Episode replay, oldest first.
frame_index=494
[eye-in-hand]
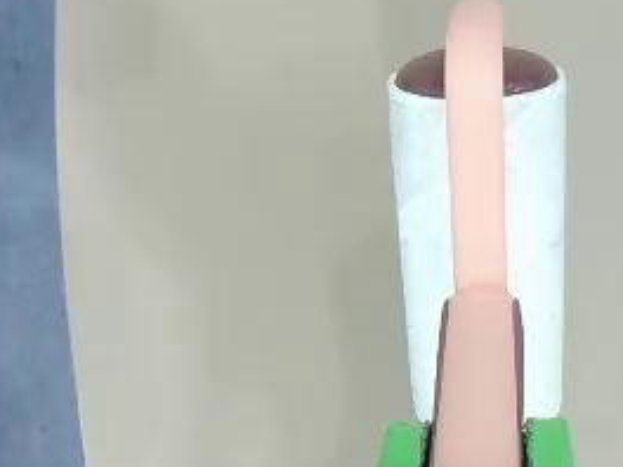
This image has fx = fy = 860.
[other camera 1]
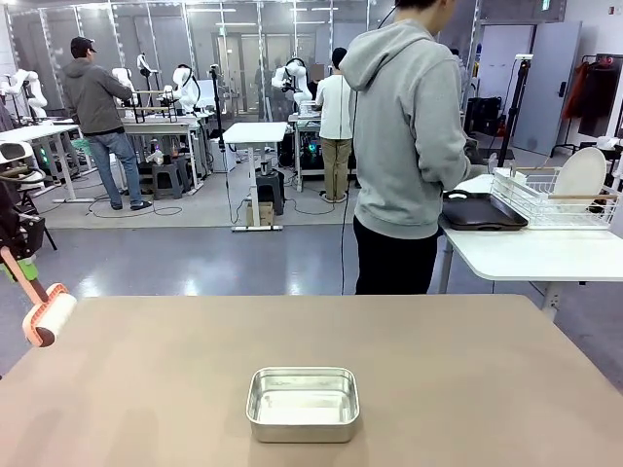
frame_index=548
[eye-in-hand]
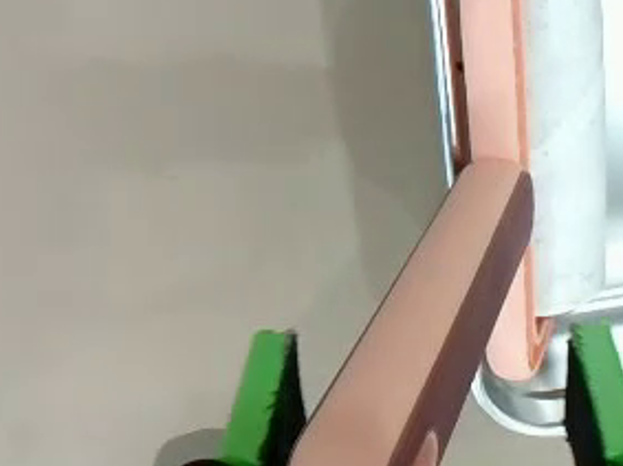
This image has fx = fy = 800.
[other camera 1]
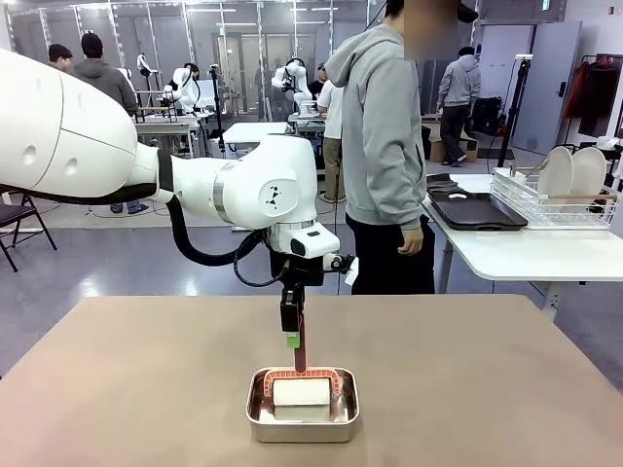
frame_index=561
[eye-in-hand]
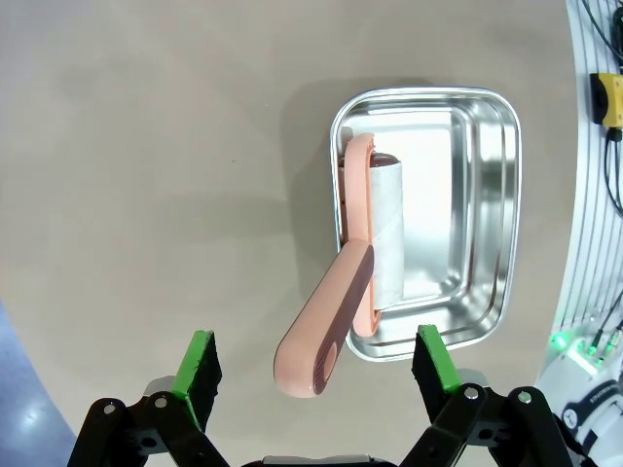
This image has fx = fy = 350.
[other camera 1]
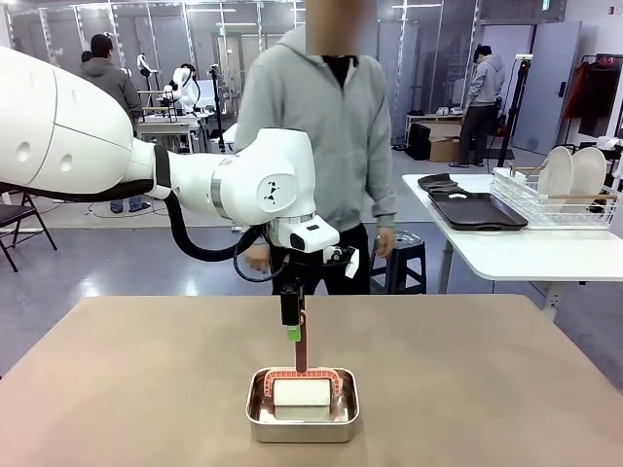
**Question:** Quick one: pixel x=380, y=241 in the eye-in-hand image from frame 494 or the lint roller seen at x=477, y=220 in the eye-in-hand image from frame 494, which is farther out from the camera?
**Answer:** pixel x=380, y=241 in the eye-in-hand image from frame 494

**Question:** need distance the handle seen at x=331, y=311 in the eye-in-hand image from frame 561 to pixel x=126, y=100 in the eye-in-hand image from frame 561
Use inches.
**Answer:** 8.3

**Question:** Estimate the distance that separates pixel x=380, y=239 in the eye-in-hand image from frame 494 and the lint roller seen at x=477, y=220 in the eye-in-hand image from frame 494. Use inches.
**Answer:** 9.1

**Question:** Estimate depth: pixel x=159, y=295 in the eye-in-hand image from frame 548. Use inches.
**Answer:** 11.0

